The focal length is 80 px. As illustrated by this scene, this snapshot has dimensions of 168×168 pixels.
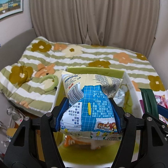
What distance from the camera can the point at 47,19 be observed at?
86.3cm

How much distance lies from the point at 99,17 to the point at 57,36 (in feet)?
2.550

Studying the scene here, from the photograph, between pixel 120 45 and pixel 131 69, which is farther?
pixel 120 45

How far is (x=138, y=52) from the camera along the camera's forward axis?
1123 mm

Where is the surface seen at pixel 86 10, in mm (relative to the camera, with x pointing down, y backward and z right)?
(-1007, -755, 15)

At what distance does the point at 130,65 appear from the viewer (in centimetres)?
82.2

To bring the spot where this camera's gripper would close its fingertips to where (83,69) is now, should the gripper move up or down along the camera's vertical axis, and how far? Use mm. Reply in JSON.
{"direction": "up", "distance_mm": 83}

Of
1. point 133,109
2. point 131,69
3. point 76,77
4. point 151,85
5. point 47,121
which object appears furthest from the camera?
point 131,69

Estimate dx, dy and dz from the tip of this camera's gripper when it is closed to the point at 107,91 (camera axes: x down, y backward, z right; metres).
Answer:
(-0.016, 0.021, 0.026)

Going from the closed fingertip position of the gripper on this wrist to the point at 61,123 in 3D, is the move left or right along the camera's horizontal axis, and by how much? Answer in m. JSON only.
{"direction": "left", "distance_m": 0.031}

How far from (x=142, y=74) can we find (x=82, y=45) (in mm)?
874

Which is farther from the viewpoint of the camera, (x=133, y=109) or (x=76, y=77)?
(x=133, y=109)

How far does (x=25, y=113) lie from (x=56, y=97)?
1.143 m

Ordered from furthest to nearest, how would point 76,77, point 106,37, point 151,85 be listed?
point 106,37, point 151,85, point 76,77

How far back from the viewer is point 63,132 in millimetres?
77

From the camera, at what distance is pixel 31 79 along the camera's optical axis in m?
0.671

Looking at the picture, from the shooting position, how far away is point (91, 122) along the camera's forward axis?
0.247ft

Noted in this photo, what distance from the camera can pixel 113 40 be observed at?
1.083 meters

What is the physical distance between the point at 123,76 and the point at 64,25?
1.238m

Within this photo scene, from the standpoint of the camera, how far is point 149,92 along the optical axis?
0.128 meters

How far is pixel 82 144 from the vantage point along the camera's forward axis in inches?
7.37

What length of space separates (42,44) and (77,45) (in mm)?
513

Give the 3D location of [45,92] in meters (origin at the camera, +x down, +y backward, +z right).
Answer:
(0.068, -0.585, -0.306)

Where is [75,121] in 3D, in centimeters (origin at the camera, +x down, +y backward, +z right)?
(3.9, -7.6, -0.9)

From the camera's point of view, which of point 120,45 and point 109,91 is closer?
point 109,91

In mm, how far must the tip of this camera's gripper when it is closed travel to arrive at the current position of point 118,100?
158

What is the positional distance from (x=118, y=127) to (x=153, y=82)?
3.019ft
